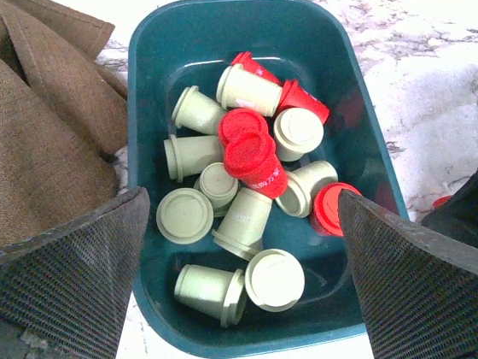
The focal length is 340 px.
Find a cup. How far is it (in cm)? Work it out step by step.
Pixel: (212, 291)
Opposite edges: (208, 315), (213, 268)
Apparent span = √((213 − 208)² + (315 − 268)²) = 47 px
Real span ≈ 2.8 cm
Depth = focal length × real span ÷ apparent span = 340 × 2.8 ÷ 47 = 20.3 cm
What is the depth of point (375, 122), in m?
0.224
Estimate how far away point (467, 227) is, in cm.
21.0
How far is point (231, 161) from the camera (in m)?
0.212
